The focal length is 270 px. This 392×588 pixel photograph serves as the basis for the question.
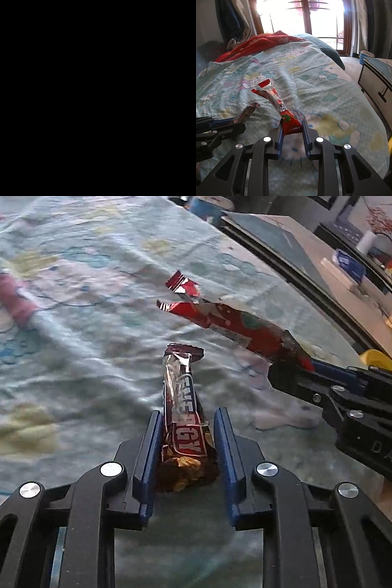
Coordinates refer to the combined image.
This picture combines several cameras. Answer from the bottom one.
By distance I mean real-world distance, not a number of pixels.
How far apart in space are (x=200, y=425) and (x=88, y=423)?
0.052 m

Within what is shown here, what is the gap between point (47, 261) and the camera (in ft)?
0.530

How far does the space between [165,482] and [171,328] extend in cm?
10.3

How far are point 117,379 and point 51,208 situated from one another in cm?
22.3

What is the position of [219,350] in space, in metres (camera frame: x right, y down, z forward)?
(0.016, -0.027, 0.176)

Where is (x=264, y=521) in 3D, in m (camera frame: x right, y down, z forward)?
(0.020, 0.038, 0.070)

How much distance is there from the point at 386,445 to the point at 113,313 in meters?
0.166

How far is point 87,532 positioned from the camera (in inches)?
2.15

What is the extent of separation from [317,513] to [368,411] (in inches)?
2.70

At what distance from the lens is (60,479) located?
3.89 inches

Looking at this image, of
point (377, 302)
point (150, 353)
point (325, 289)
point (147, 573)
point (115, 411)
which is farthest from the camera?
point (377, 302)

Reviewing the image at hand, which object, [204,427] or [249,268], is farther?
[249,268]

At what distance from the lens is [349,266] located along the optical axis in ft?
2.808

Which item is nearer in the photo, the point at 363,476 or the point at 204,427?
the point at 204,427

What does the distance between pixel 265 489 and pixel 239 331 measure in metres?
0.101

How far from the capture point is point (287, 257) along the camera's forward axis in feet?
2.418

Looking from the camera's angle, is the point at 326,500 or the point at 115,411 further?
the point at 115,411

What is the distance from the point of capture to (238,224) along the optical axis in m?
0.752

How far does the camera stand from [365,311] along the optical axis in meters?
0.758

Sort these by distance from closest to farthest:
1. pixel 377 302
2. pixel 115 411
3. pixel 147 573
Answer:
1. pixel 147 573
2. pixel 115 411
3. pixel 377 302

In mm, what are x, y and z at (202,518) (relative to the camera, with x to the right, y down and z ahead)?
(3, 58, 113)

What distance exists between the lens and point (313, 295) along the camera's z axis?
28.52 inches

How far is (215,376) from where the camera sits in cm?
16.3
